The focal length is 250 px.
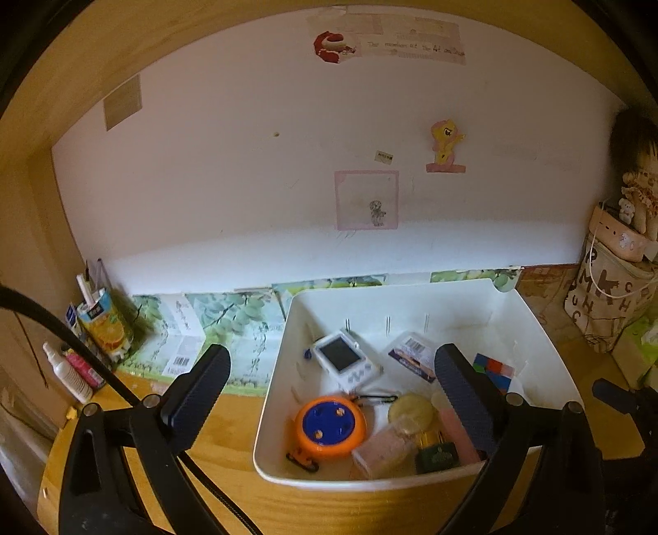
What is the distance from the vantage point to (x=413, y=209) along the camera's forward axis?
276 millimetres

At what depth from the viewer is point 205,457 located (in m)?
0.22

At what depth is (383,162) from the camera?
0.818 feet

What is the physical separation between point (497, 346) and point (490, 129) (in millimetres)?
298

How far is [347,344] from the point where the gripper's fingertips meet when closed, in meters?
0.21

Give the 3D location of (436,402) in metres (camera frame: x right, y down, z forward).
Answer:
(0.119, 0.142, 0.239)

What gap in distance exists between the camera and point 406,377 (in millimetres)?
264

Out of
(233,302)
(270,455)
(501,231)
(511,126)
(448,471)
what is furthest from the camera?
(233,302)

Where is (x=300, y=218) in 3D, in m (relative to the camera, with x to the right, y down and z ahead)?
(-0.034, -0.066, 0.288)

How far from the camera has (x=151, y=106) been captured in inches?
8.06

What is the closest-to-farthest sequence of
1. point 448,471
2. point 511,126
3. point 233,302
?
point 448,471
point 511,126
point 233,302

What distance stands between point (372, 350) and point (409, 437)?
0.475ft

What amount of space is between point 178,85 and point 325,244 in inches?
10.93

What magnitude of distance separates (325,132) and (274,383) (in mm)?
258

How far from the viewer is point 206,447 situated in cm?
23.0

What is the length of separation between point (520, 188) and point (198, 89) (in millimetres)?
411

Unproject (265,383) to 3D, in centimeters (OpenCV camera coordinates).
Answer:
(-8.8, 14.8, 31.6)

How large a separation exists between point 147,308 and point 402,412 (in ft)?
1.49

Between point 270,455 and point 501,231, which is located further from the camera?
point 501,231

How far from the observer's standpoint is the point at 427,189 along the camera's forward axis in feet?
0.86

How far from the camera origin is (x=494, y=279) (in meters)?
0.31

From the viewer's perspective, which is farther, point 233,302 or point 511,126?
point 233,302

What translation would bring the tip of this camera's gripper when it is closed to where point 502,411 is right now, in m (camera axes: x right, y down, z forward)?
(0.056, 0.009, -0.072)

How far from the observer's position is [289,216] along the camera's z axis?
287 mm

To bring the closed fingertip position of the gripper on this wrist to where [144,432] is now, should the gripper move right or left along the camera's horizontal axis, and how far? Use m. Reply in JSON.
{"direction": "left", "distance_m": 0.054}

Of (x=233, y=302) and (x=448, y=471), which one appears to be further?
(x=233, y=302)

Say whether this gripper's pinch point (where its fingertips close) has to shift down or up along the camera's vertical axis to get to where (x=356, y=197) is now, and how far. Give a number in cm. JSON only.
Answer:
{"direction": "up", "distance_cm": 12.1}
